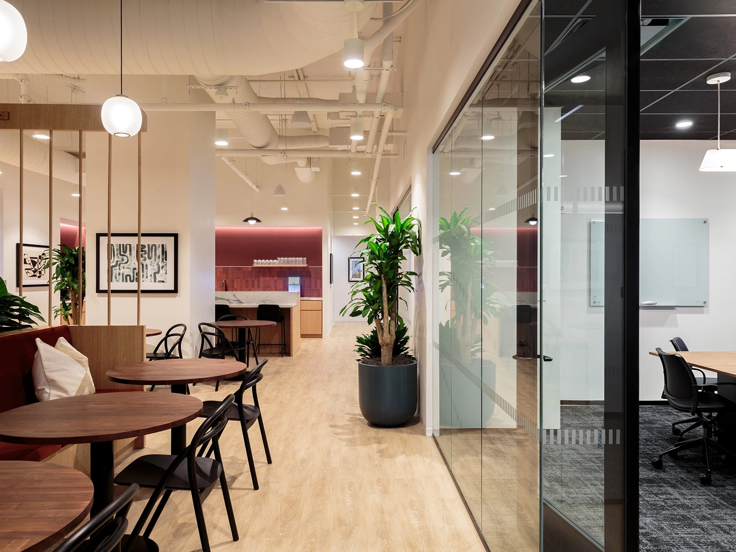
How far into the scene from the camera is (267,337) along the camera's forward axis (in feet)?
29.9

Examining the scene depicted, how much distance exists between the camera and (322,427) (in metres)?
4.59

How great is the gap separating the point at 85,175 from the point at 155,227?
3.44 meters

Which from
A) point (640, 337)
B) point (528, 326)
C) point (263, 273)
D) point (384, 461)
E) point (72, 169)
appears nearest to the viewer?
point (528, 326)

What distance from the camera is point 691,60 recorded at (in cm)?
353

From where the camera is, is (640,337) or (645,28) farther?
(640,337)

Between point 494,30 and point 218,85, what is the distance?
12.3 ft

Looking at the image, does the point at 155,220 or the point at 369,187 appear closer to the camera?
the point at 155,220

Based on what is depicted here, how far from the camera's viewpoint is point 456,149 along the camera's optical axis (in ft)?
10.7

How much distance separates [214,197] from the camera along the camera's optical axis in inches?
287

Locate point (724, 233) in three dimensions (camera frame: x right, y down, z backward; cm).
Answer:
(408, -49, -567)

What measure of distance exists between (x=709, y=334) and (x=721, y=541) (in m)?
3.70

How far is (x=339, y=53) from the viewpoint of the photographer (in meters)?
6.33

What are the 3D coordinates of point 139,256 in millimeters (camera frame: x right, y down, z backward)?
(-1981, -172, -4176)

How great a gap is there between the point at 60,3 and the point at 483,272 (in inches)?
150

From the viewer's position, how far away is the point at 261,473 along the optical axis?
344 cm

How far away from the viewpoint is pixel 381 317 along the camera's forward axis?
5223mm

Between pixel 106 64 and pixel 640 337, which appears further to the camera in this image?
pixel 640 337

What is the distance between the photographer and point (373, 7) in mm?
3568

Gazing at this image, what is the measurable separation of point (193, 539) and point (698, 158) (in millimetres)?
6338

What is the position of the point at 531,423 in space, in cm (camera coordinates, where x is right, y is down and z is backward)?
(64, 57, -191)

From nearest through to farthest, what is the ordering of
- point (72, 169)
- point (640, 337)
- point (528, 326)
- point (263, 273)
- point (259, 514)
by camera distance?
1. point (528, 326)
2. point (259, 514)
3. point (640, 337)
4. point (72, 169)
5. point (263, 273)

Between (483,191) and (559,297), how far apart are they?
1033 millimetres
